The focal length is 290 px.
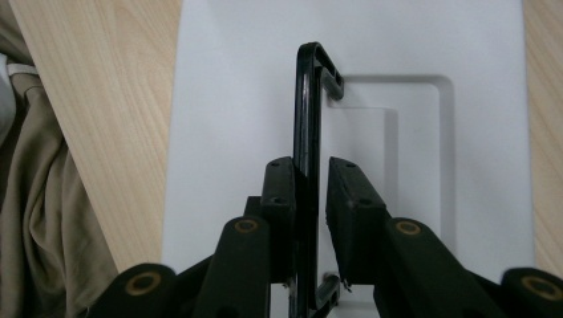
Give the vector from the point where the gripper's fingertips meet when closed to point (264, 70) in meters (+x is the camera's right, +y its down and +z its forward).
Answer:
(-0.018, -0.058, 0.056)

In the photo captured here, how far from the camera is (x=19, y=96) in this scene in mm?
282

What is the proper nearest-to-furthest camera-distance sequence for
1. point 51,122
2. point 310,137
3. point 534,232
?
1. point 310,137
2. point 534,232
3. point 51,122

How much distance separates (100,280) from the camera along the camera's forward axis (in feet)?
0.95

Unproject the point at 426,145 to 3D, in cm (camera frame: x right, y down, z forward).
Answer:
(8.0, -0.8, 15.8)

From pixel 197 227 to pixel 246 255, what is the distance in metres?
0.11

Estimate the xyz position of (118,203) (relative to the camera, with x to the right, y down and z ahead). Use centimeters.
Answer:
(-10.1, 2.8, 17.9)

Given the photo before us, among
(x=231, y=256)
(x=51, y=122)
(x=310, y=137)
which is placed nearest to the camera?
(x=231, y=256)

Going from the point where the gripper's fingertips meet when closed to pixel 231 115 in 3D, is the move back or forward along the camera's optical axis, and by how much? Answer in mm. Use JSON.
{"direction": "forward", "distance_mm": 57}

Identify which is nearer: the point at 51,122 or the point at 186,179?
the point at 186,179

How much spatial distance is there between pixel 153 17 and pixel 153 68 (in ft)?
0.11

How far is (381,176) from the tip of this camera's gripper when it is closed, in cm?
7.1

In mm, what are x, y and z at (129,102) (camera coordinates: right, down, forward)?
(-97, -36, 184)

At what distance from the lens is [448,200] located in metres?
0.15

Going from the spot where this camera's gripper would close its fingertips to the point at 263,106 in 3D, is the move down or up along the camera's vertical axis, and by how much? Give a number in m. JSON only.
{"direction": "up", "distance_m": 0.037}

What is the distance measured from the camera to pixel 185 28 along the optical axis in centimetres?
17.6

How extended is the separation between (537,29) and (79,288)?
414 mm

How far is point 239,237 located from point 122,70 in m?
0.17

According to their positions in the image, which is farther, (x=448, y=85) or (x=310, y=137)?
(x=448, y=85)

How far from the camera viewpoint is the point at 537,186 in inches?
6.01

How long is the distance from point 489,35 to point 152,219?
0.22m

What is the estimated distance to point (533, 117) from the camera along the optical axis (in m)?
0.15

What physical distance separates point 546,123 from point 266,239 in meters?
0.17

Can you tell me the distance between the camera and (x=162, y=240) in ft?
0.55

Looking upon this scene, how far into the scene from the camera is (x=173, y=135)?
6.76 inches

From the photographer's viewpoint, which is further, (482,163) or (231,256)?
(482,163)

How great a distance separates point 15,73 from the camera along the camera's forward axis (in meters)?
0.28
